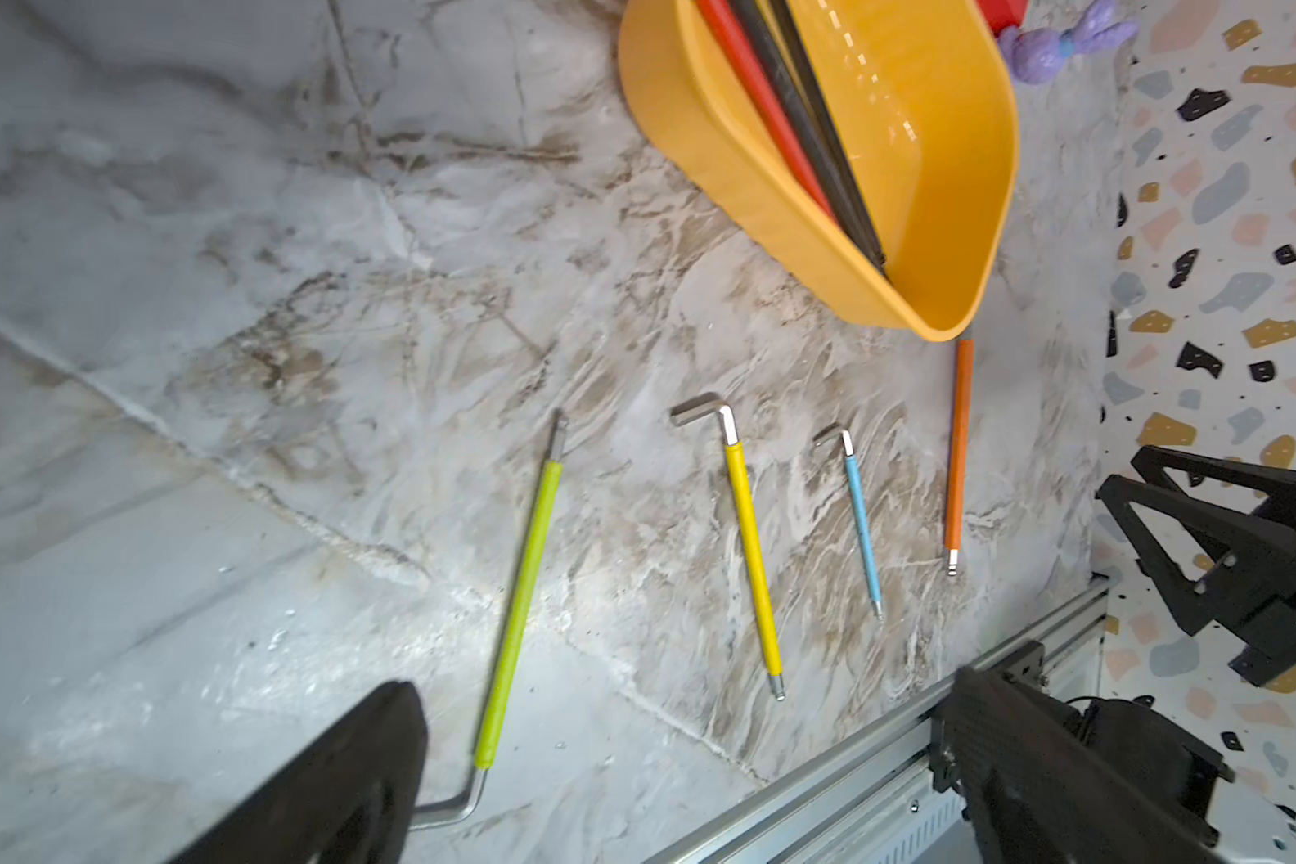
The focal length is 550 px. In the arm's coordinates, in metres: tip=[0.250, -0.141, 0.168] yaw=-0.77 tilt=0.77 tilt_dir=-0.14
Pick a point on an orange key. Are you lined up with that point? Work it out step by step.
Orange key: pixel (959, 443)
Where the gripper would land if lowered straight down: (445, 514)
Gap right in the picture ~ 0.377 m
Gap up in the picture ~ -0.004 m
Picture right, in the arm's axes = (cos(yaw), sin(yaw)) = (cos(-0.77), sin(-0.77)) = (0.718, -0.696)
Picture up, in the arm's axes = (-sin(yaw), cos(yaw)) = (0.696, 0.718)
Move = gap right * picture right + gap up * picture up = 0.377 * (0.718, -0.696) + (-0.004) * (0.696, 0.718) = (0.268, -0.265) m
Goal = tip + move = (0.250, -0.141) + (0.268, -0.265) = (0.518, -0.406) m
Length of the move = sqrt(0.268**2 + (-0.265)**2) = 0.377 m
Lined up (within 0.02 m)? 0.377 >= 0.02, so no
